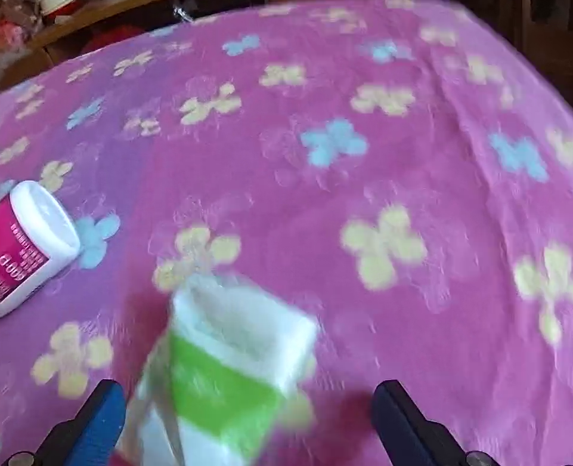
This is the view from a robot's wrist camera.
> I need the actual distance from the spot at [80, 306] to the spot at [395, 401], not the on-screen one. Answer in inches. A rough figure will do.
6
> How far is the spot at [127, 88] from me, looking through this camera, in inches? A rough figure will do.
12
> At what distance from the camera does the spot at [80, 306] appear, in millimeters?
153
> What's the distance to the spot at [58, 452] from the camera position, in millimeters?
62
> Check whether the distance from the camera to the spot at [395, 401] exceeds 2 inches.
yes
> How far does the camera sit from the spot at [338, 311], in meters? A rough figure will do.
0.14
